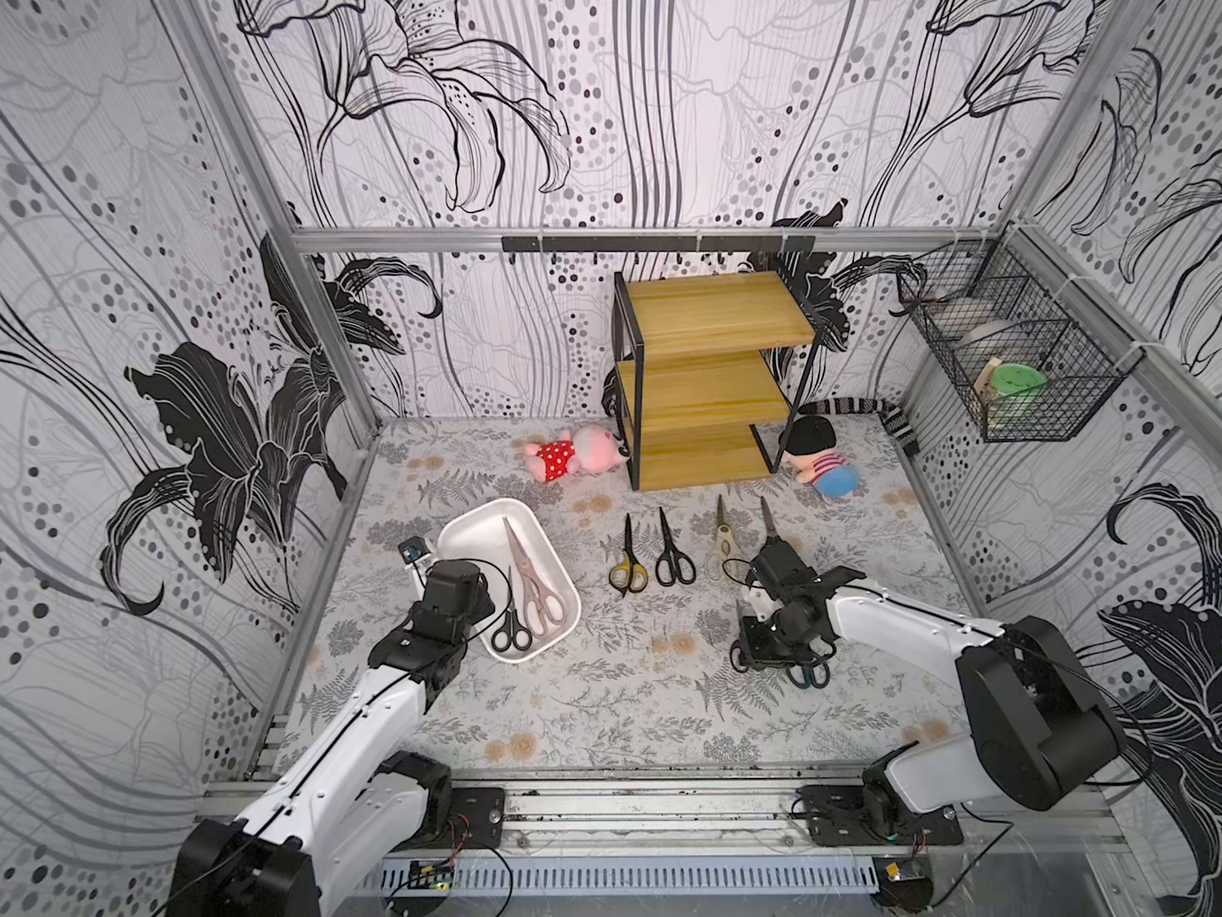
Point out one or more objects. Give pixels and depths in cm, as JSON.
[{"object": "yellow handled scissors", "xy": [631, 576], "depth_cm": 98.0}, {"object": "all black scissors", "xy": [674, 565], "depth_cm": 100.3}, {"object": "black hook rail", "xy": [509, 244], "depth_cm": 93.1}, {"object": "white slotted cable duct", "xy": [527, 874], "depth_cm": 71.9}, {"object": "plush doll blue shorts", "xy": [809, 442], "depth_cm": 108.8}, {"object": "wooden shelf black frame", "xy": [711, 371], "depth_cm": 109.3}]
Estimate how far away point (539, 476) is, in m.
1.092
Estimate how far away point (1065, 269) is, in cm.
80.1
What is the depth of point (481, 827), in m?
0.746
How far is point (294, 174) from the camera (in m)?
0.869
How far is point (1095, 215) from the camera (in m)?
0.784
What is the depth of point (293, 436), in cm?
98.7
